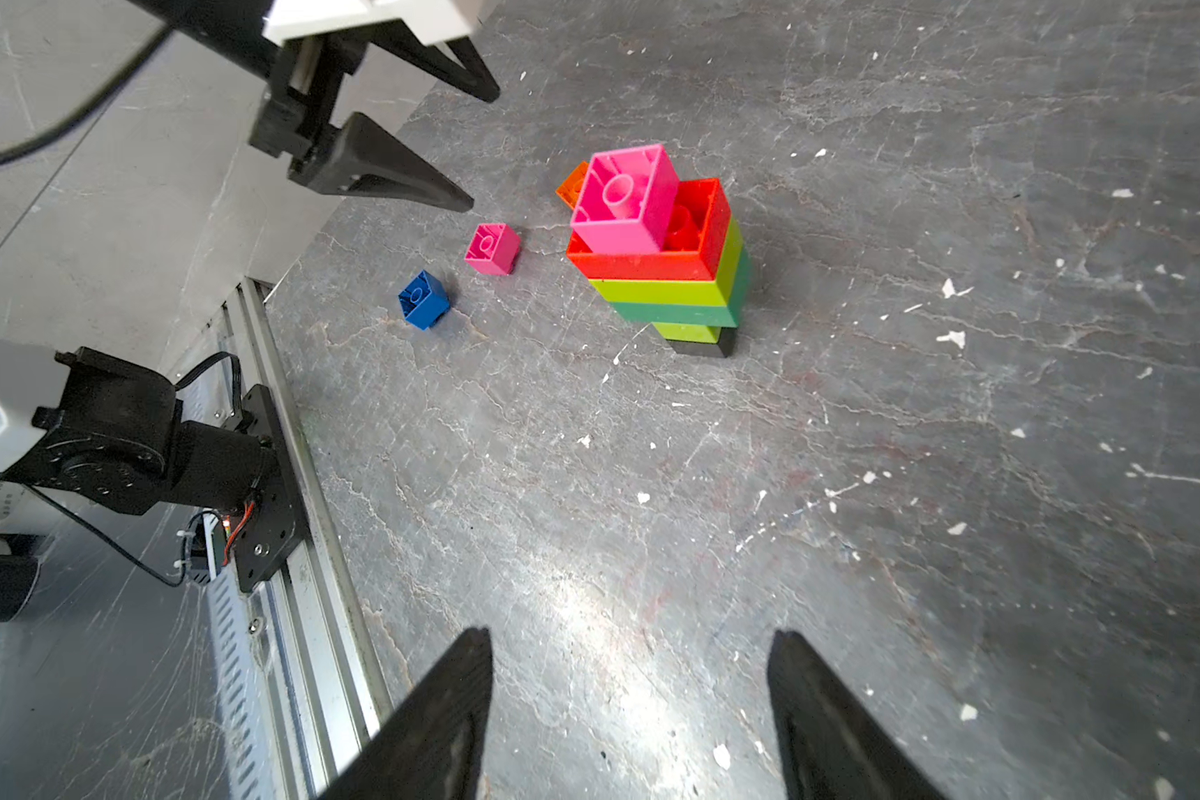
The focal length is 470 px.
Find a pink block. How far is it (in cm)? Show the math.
Pixel: (621, 216)
Edges: (583, 187), (671, 209)
Size in pixels = √((671 − 583)² + (209 − 187)²) = 91 px
Actual size ≈ 3.7 cm
Distance from the camera = focal length × actual size / size in pixels = 470 × 3.7 / 91 = 19.1 cm
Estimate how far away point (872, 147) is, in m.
0.272
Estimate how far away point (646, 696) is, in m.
0.227
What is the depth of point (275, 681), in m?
0.337
